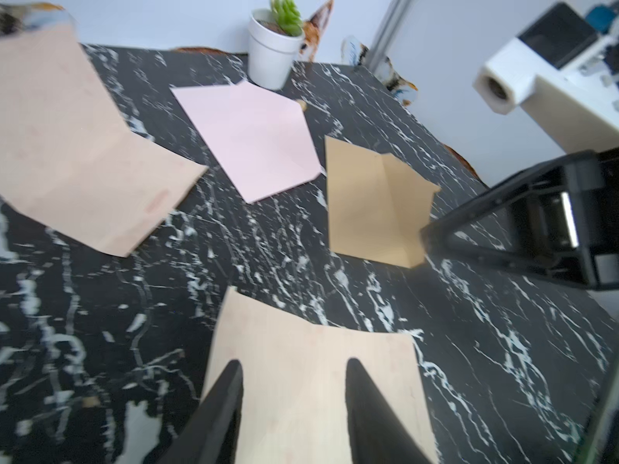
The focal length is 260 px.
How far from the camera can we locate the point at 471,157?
0.596 m

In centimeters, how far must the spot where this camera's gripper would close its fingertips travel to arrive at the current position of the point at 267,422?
14.1

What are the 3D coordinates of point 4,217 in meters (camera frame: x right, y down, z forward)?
(-0.262, -0.012, 0.208)

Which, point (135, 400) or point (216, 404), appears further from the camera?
point (135, 400)

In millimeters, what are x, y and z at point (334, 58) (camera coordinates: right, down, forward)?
(60, -406, 643)

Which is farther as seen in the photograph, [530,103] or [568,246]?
[530,103]

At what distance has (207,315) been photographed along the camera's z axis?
0.227 metres

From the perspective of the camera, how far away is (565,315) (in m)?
0.407

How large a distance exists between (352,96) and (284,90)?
0.530 ft

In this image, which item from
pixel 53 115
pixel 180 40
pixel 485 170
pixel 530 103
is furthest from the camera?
pixel 485 170

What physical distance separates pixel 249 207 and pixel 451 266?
0.290 m

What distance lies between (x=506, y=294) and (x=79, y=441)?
0.484m

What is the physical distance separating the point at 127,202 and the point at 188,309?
4.92 inches

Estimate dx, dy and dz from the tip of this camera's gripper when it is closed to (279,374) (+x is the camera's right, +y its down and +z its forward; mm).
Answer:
(-22, 65, 127)

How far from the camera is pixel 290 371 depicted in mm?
228

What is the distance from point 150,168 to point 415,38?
65.2 centimetres

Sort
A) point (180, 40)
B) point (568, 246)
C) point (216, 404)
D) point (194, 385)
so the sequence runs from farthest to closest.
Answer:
point (180, 40) > point (194, 385) > point (568, 246) > point (216, 404)

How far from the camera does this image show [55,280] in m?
0.198

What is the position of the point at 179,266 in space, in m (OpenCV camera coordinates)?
(-0.124, 0.030, 0.240)

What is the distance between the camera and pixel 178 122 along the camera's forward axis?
0.337 m

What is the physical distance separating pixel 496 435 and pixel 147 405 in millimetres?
316

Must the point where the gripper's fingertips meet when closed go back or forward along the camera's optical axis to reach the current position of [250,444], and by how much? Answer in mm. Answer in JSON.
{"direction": "forward", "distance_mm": 95}

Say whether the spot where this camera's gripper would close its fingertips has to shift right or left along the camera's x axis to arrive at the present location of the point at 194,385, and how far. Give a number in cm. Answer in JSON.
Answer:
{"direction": "left", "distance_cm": 8.4}

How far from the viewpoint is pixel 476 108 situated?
56.6 centimetres

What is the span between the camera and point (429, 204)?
369 millimetres

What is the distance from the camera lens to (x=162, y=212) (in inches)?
10.26

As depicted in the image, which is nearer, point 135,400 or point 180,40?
point 135,400
